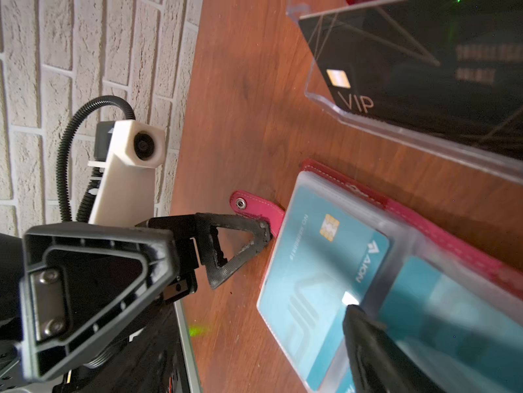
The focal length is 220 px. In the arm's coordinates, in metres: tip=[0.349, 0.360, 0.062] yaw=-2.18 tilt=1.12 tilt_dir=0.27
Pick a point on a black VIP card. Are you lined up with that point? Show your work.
Black VIP card: pixel (467, 71)
Where the gripper would land if it went straight down: (316, 302)
Gap right in the image ≈ 0.070 m
Gap up in the image ≈ 0.072 m
Image right, in the arm's axes = (cos(yaw), sin(yaw)) = (cos(-2.18), sin(-2.18)) = (-0.572, -0.820)
Image up, in the arm's axes = (-sin(yaw), cos(yaw)) = (0.820, -0.572)
Move = gap right · image right + gap up · image up = 0.070 · (-0.572, -0.820) + 0.072 · (0.820, -0.572) = (0.019, -0.099) m
Target = tip + move = (0.349, 0.360) + (0.019, -0.099) = (0.368, 0.261) m
Distance to move = √(0.019² + (-0.099)²) = 0.101 m
Lined up (within 0.02 m)? 0.101 ≥ 0.02, so no
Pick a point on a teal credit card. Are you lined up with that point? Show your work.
Teal credit card: pixel (329, 252)
Where the gripper would land if it went straight down: (316, 302)
Gap right in the image ≈ 0.010 m
Gap up in the image ≈ 0.024 m
Image right, in the arm's axes = (cos(yaw), sin(yaw)) = (cos(-2.18), sin(-2.18)) = (-0.572, -0.820)
Image up, in the arm's axes = (-sin(yaw), cos(yaw)) = (0.820, -0.572)
Move = gap right · image right + gap up · image up = 0.010 · (-0.572, -0.820) + 0.024 · (0.820, -0.572) = (0.014, -0.022) m
Target = tip + move = (0.349, 0.360) + (0.014, -0.022) = (0.363, 0.338) m
Distance to move = √(0.014² + (-0.022)²) = 0.026 m
Lined up (within 0.02 m)? 0.026 ≥ 0.02, so no
